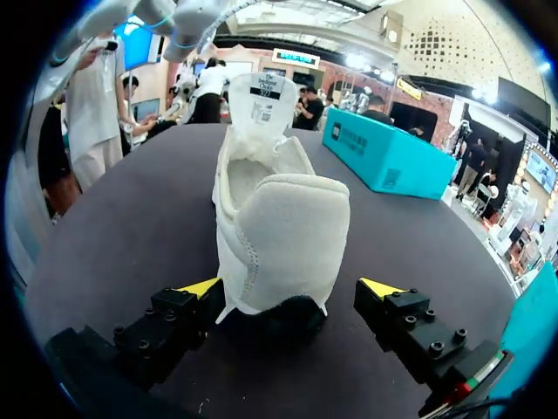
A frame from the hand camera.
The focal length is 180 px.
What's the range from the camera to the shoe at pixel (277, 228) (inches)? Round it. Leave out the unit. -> 3
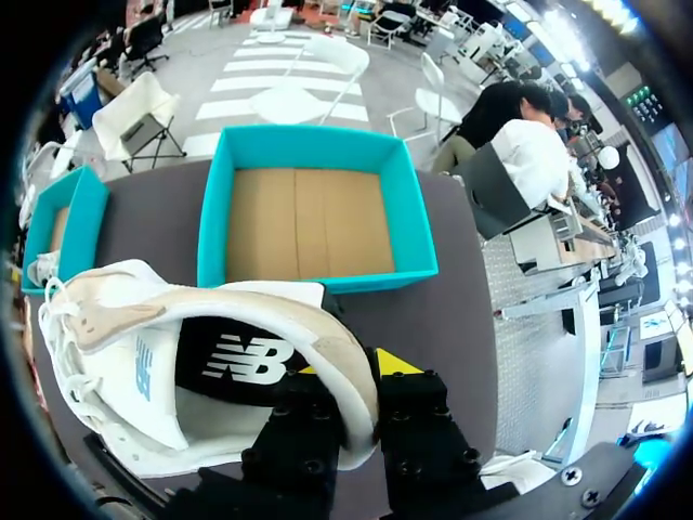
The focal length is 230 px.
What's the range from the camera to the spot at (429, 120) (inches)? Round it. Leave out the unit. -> 79
